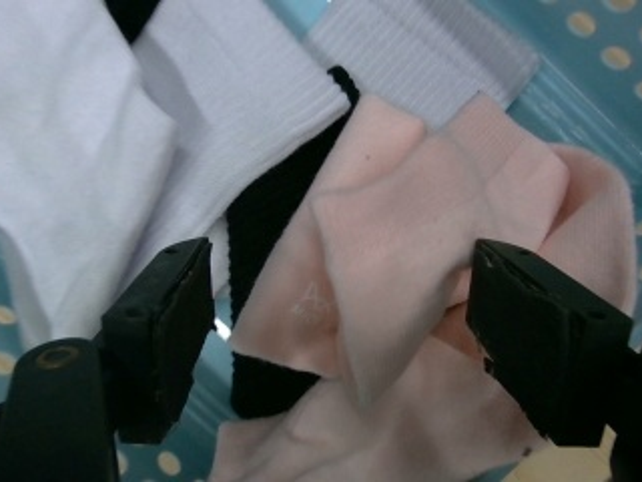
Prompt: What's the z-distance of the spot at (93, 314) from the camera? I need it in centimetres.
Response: 13.0cm.

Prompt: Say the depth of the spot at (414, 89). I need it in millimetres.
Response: 151mm.

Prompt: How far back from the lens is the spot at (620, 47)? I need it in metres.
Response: 0.132m.

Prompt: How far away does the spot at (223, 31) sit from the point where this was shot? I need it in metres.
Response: 0.135m.

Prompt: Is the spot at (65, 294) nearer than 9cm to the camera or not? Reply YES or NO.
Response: NO.

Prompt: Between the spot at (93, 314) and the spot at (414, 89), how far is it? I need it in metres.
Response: 0.127m.

